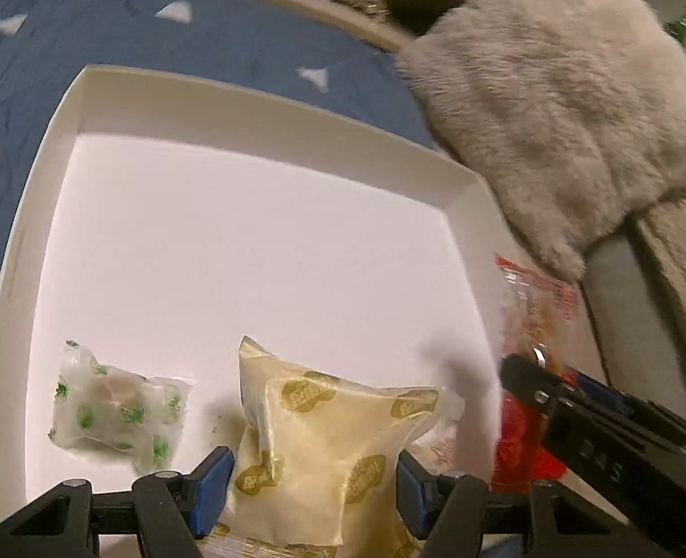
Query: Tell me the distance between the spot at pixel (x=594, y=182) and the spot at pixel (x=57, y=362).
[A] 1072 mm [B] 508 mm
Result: B
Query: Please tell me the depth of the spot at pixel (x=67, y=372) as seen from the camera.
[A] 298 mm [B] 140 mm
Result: B
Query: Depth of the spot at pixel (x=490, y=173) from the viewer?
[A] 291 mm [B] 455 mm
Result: B
